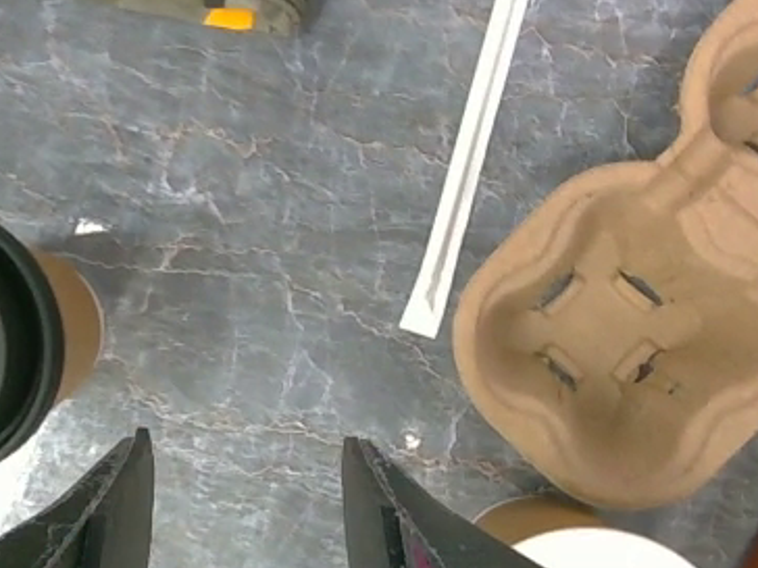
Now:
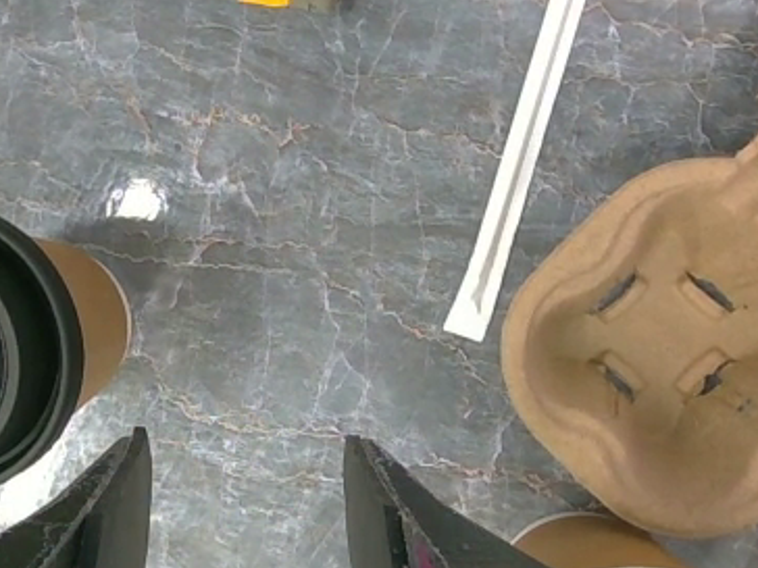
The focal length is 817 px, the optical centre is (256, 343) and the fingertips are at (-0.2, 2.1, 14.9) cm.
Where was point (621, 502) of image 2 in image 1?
[567, 479]
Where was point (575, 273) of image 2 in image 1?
[518, 267]
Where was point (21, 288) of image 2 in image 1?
[7, 282]
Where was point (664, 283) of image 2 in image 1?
[599, 280]
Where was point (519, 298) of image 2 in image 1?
[468, 293]
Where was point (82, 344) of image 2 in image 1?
[63, 338]
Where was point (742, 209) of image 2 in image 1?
[664, 208]
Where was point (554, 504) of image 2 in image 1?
[506, 489]
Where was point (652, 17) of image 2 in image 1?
[580, 41]
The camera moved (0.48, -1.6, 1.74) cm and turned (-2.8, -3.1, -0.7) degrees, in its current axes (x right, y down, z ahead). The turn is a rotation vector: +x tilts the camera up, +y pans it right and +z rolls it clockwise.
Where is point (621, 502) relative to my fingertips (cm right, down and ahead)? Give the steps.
In image 1: (567, 479)
Lens distortion: small
Without the rotation = (567, 479) rotated by (2.8, 3.1, 0.7) degrees = (615, 445)
Disparity in y = 445 - 502 = -57 px
Pixels from centre = 445 - 343 = 102 px
Depth = (focal length × move down - pixels from centre × move ahead) / disparity = (817 × (-1.6) - 102 × 1.74) / (-57) = (-1307.2 - 177.48) / (-57) = -1484.68 / (-57) = 26.0 cm
Right of the camera = (x - centre x) × depth / focal length = (621 - 256) × 26.0 / 817 = 11.6 cm
Down from the camera = (y - centre y) × depth / focal length = (502 - 343) × 26.0 / 817 = 5.1 cm
Offset = (right, down, depth) - fingertips = (11.6, 5.1, 26.0) - (-0.2, 2.1, 14.9) = (11.8, 3.0, 11.1) cm
Between the fingers? no
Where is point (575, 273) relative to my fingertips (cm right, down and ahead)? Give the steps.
In image 1: (518, 267)
Lens distortion: small
Without the rotation = (518, 267) rotated by (2.8, 3.1, 0.7) degrees = (571, 228)
Disparity in y = 228 - 273 = -45 px
Pixels from centre = 228 - 343 = -115 px
Depth = (focal length × move down - pixels from centre × move ahead) / disparity = (817 × (-1.6) - (-115) × 1.74) / (-45) = (-1307.2 - (-200.1)) / (-45) = -1107.1 / (-45) = 24.6 cm
Right of the camera = (x - centre x) × depth / focal length = (575 - 256) × 24.6 / 817 = 9.6 cm
Down from the camera = (y - centre y) × depth / focal length = (273 - 343) × 24.6 / 817 = -2.1 cm
Offset = (right, down, depth) - fingertips = (9.6, -2.1, 24.6) - (-0.2, 2.1, 14.9) = (9.8, -4.2, 9.7) cm
Between the fingers? no
